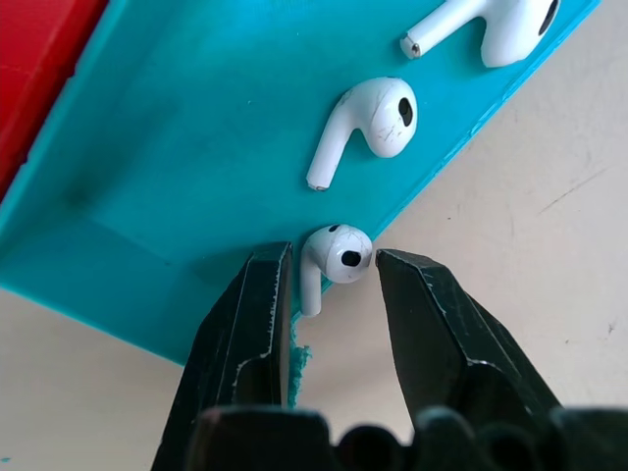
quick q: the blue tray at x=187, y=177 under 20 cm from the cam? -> yes
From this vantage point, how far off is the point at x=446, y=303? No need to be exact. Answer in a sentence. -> Measured from the camera, the point at x=446, y=303 is 7 cm away.
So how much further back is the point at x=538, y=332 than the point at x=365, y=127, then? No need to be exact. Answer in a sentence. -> Along the viewing axis, the point at x=538, y=332 lies beyond the point at x=365, y=127 by 5 cm.
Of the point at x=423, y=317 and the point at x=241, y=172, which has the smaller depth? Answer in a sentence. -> Out of the point at x=423, y=317 and the point at x=241, y=172, closest to the camera is the point at x=423, y=317.
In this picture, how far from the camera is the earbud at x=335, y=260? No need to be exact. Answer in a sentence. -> The depth of the earbud at x=335, y=260 is 9 cm.
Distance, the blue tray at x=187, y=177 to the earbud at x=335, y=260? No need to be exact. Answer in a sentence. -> Between the blue tray at x=187, y=177 and the earbud at x=335, y=260, the distance is 4 cm.
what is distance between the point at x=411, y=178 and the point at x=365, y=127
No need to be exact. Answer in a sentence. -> distance from the point at x=411, y=178 to the point at x=365, y=127 is roughly 2 cm
